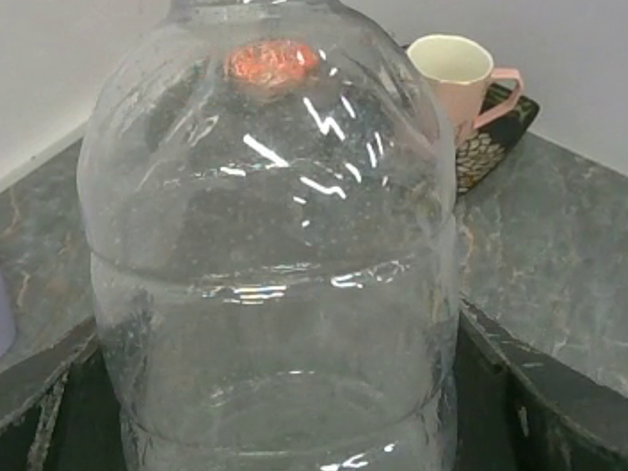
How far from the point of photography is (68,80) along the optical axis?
0.759 meters

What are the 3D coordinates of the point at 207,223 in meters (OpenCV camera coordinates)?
(-0.014, -0.002, 0.089)

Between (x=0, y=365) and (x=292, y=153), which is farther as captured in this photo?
(x=0, y=365)

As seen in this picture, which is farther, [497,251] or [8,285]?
[497,251]

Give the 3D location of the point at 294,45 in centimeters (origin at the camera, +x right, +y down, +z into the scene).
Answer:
(-0.3, -2.6, 9.3)

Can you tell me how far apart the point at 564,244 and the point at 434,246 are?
63.1cm

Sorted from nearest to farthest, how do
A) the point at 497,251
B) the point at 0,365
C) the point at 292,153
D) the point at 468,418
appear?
1. the point at 292,153
2. the point at 468,418
3. the point at 0,365
4. the point at 497,251

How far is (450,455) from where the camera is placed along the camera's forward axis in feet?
0.398

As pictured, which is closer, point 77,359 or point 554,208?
point 77,359

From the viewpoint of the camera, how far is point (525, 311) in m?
0.633

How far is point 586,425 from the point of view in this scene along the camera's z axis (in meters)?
0.081

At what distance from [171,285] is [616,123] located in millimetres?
787

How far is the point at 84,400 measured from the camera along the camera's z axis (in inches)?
3.90

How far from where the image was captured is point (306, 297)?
0.090 meters

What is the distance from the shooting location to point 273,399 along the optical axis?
9.3 cm

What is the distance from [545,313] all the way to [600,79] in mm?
293

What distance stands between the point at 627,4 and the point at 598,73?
0.083m

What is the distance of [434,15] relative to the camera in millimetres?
837

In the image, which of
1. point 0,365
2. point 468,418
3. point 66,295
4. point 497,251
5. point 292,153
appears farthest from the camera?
point 497,251

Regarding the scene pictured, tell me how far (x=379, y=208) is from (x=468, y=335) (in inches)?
1.62

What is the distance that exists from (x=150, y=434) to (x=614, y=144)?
0.799m

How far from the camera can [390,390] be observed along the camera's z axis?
0.098 meters

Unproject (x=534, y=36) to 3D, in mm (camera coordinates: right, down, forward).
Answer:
(247, -223, 776)
